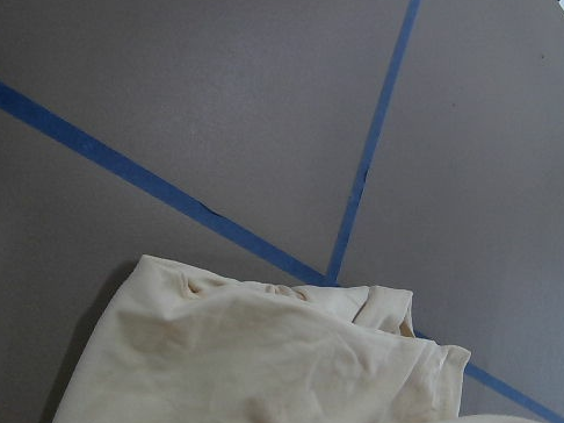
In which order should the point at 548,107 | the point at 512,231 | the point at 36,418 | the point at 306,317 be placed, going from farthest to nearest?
the point at 548,107 > the point at 512,231 > the point at 306,317 > the point at 36,418

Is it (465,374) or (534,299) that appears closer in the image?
(465,374)

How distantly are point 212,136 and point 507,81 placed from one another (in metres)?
0.33

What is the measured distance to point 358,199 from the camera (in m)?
0.36

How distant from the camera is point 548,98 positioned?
0.54 metres

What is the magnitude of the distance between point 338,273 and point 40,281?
0.18 meters

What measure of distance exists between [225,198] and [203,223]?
0.02m

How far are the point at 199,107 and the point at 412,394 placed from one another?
239 mm

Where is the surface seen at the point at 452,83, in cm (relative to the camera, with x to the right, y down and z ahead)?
(13.7, -10.3, 43.6)

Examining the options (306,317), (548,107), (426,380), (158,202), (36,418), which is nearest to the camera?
(36,418)

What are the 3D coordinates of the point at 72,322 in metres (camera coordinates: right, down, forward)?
(-0.092, 0.049, 0.236)

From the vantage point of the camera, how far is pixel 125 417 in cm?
23.5

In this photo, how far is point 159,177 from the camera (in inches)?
10.49

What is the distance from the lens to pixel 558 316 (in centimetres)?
53.3

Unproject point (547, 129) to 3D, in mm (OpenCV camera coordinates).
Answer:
(264, -82, 538)

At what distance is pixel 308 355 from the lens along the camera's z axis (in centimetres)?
30.7

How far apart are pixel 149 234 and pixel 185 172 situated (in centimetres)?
3.7

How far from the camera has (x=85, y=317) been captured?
23.9 centimetres

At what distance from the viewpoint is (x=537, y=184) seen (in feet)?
1.70

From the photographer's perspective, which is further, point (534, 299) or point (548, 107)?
point (548, 107)

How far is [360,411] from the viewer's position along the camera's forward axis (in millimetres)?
334

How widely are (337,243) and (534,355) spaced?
275 millimetres

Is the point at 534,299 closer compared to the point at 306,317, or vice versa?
the point at 306,317
